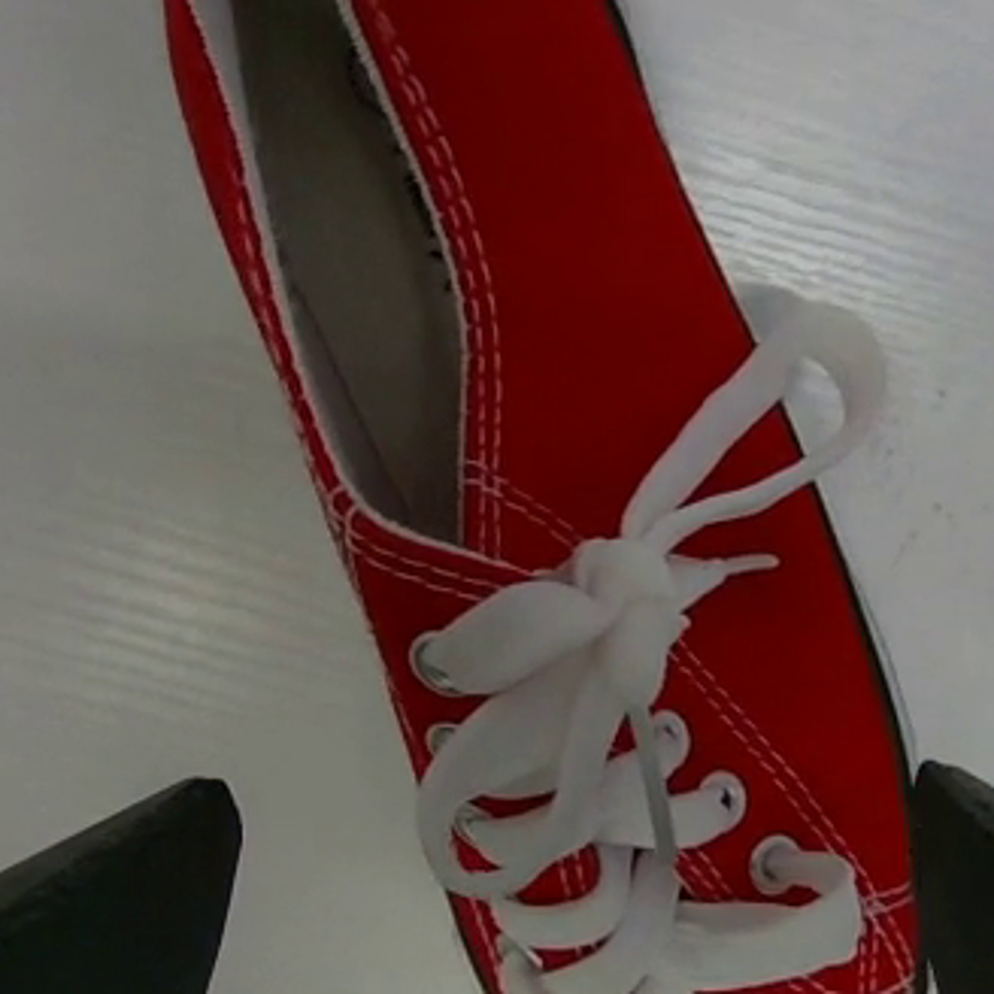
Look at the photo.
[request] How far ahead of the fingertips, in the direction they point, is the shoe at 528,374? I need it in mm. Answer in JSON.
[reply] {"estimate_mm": 59}
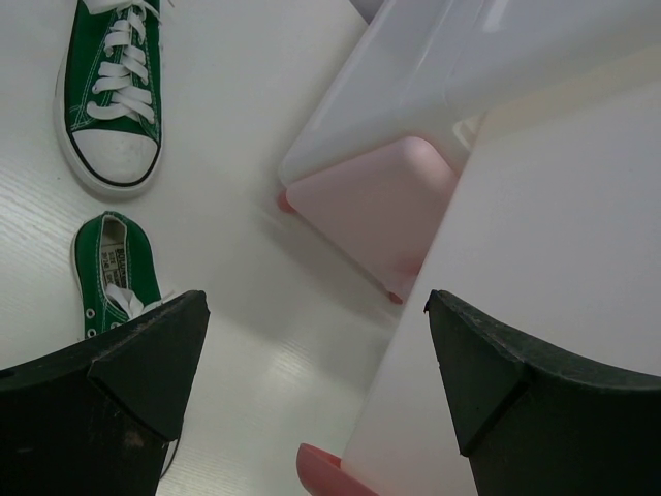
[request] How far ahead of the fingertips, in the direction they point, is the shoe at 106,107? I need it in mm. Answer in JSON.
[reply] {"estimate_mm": 242}
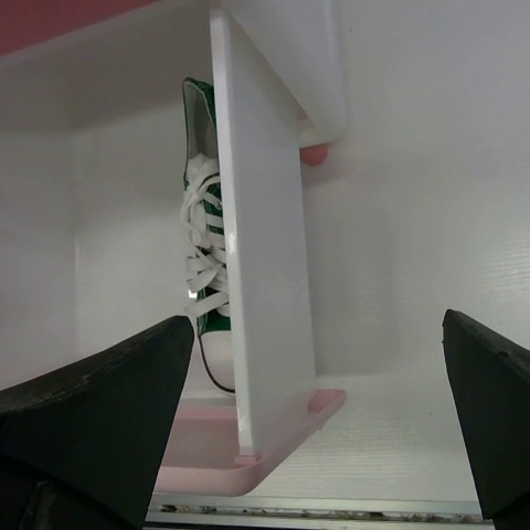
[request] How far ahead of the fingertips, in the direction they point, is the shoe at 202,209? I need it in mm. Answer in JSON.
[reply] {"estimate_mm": 162}
